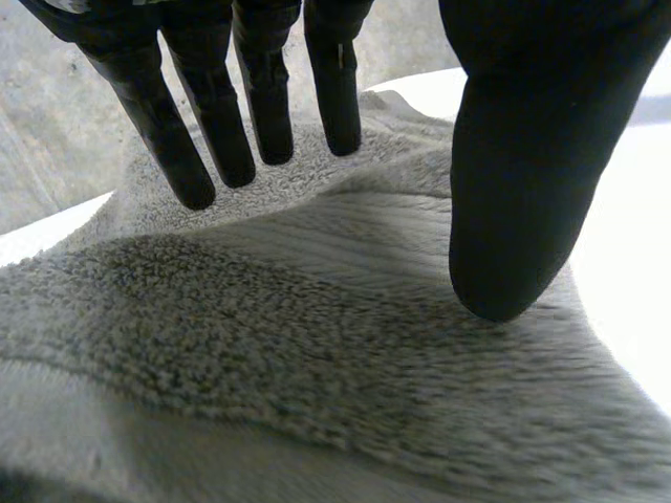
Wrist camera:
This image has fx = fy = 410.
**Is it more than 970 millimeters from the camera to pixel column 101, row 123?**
Nope.

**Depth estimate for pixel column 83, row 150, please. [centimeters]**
Around 51.8 centimeters.

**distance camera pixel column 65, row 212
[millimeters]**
Around 505 millimeters.

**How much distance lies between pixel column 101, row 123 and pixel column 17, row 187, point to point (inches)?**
Around 4.9 inches.

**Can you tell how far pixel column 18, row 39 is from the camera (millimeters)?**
Around 459 millimeters.

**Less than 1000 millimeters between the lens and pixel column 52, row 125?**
Yep.

